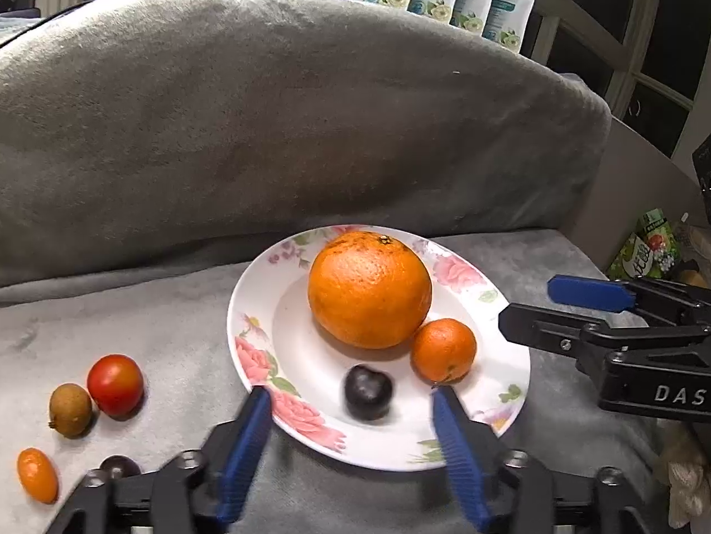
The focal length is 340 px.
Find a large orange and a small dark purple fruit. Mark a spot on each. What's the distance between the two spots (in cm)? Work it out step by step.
Large orange: at (370, 286), depth ≈ 17.2 cm
Small dark purple fruit: at (366, 387), depth ≈ 16.8 cm
Difference in the image plane ≈ 5.0 cm
Depth difference = 17.2 − 16.8 = 0.4 cm
Total distance = √(difference in the image plane² + depth difference²) = √(5.0² + 0.4²) = 5.0 cm
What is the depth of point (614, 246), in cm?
56.4
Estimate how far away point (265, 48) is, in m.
0.15
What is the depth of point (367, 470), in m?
0.16
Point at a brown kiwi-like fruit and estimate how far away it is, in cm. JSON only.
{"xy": [69, 402], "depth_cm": 12.5}
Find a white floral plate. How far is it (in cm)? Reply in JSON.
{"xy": [280, 349], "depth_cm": 18.5}
